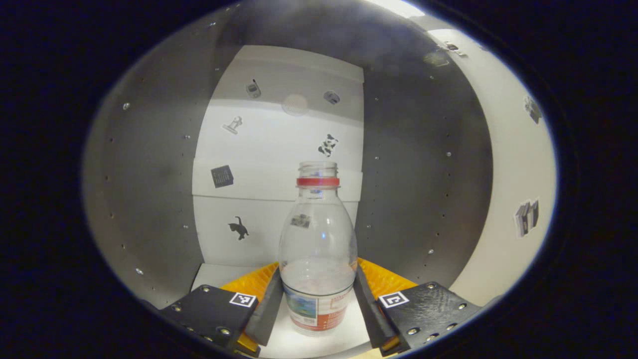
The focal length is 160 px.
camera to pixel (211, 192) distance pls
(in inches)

10 inches

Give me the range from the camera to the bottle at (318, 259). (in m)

0.09 meters

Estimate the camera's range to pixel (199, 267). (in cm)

21 centimeters

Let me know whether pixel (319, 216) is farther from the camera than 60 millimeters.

yes

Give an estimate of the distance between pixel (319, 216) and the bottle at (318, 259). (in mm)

32 millimeters

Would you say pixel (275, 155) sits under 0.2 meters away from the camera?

no

